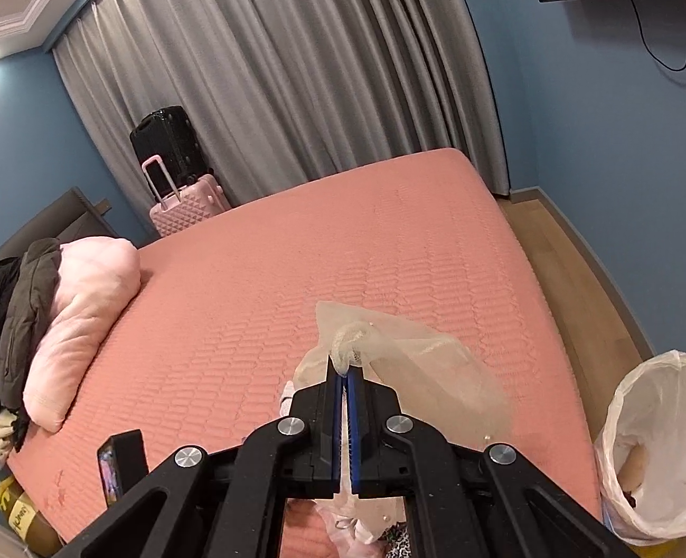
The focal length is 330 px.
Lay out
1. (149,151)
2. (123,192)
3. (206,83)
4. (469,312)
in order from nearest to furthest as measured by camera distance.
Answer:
(469,312)
(206,83)
(149,151)
(123,192)

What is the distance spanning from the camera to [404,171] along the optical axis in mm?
1043

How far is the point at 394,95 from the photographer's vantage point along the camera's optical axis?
1.301 m

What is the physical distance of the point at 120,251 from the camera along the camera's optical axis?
1073 millimetres

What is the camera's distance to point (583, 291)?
0.948 m

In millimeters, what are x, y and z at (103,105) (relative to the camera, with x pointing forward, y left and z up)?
(1487, 1562, 1143)

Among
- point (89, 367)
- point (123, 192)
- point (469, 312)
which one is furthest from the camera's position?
point (123, 192)

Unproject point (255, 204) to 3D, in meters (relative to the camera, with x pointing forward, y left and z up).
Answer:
(1.341, 0.374, 0.319)

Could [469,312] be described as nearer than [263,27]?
Yes

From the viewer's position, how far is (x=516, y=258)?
1.782 ft

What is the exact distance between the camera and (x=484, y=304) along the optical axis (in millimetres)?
480

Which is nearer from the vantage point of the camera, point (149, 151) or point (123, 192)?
point (149, 151)

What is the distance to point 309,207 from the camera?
1068mm

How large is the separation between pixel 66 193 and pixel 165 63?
100.0cm

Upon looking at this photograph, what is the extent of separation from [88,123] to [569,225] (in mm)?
2856

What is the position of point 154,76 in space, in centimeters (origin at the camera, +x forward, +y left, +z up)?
(139.4, 108.4, 117.7)

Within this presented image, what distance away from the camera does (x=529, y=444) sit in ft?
0.957

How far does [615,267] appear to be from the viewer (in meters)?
0.814

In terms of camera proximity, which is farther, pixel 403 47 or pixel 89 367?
pixel 403 47

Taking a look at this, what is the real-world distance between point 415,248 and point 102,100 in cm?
219.9

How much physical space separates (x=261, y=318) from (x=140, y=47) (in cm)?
185.0

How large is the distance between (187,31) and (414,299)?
5.686 feet

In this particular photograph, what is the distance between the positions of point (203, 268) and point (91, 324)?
0.464 m
